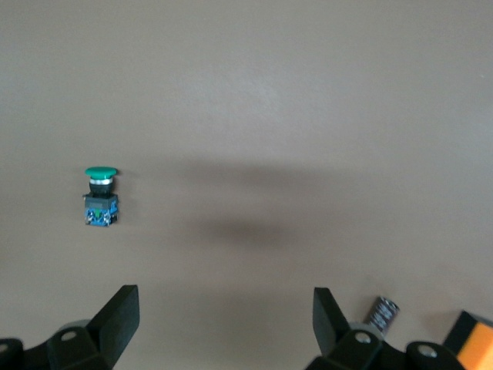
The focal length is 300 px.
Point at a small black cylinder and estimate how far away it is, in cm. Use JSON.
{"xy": [381, 311], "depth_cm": 43.4}
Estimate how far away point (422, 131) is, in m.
0.40
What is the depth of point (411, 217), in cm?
42.7
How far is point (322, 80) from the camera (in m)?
0.39
